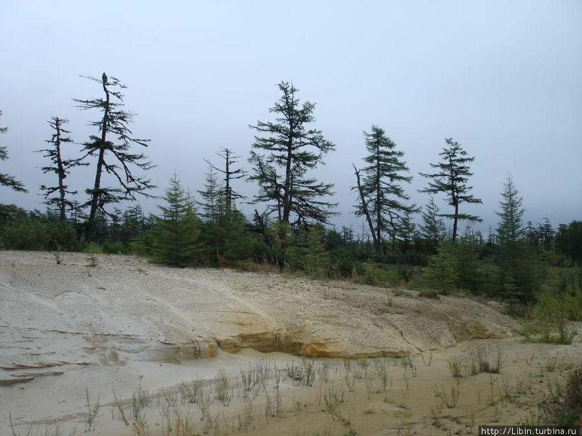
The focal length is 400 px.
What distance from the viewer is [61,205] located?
89.7 feet

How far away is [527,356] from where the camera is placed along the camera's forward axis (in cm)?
911

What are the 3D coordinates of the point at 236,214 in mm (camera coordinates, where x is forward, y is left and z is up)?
(16453, 2250, 160)

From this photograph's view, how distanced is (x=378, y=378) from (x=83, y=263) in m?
8.99

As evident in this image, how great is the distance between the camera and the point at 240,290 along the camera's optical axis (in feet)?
38.4

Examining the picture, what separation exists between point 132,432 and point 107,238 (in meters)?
29.4

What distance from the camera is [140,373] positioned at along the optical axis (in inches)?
273

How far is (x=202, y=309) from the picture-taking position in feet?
32.1

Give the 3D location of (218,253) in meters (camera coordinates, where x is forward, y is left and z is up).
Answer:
(15.32, 2.76, -1.36)

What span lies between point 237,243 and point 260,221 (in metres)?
12.4

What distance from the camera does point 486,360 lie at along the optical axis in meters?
8.09

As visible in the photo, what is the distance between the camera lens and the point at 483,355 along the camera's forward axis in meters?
9.18

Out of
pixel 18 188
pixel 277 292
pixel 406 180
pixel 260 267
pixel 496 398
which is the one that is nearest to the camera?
pixel 496 398

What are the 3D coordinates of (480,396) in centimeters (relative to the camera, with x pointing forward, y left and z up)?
(601, -285, -269)

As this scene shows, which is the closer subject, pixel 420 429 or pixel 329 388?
pixel 420 429

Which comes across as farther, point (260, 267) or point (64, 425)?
point (260, 267)

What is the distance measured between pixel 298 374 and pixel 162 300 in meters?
4.14

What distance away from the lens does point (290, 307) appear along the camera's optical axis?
10984mm

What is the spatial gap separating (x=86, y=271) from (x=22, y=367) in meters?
4.82

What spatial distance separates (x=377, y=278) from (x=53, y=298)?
1227cm

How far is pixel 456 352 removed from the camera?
10438 mm

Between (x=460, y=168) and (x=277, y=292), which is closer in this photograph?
(x=277, y=292)

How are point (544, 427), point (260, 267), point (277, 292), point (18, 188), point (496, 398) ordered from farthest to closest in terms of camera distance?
point (18, 188) → point (260, 267) → point (277, 292) → point (496, 398) → point (544, 427)
